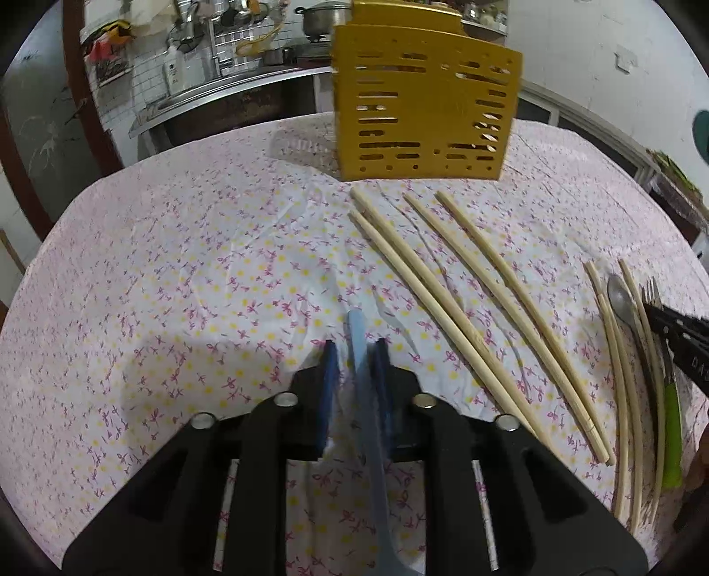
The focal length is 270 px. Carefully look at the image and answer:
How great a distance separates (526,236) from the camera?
17.2 centimetres

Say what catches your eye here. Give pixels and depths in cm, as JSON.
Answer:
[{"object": "table", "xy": [177, 266], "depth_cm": 15.9}, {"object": "loose chopsticks", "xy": [451, 306], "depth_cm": 13.5}, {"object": "pale blue utensil", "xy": [361, 368], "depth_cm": 11.8}, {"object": "yellow utensil holder", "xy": [423, 106], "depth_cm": 16.8}]

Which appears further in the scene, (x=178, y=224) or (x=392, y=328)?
(x=178, y=224)

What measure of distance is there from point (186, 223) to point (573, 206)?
0.356m

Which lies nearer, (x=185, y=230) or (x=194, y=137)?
(x=185, y=230)

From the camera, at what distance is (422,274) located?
0.489 feet

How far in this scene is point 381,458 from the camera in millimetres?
94

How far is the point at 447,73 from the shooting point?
0.482ft

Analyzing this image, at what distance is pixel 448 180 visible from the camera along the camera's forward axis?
214 mm

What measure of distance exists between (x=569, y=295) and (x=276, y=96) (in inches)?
38.73

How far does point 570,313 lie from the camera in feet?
0.432

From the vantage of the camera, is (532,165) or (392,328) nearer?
(392,328)

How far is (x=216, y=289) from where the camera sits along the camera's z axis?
147 millimetres

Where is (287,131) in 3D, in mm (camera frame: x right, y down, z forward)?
(-80, -182, 288)

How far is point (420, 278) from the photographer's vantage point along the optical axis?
150mm

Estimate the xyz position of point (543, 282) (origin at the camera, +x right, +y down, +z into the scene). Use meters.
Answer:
(0.123, 0.000, 0.147)

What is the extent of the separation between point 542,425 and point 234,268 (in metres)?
0.190

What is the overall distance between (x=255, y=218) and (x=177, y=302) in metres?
0.081
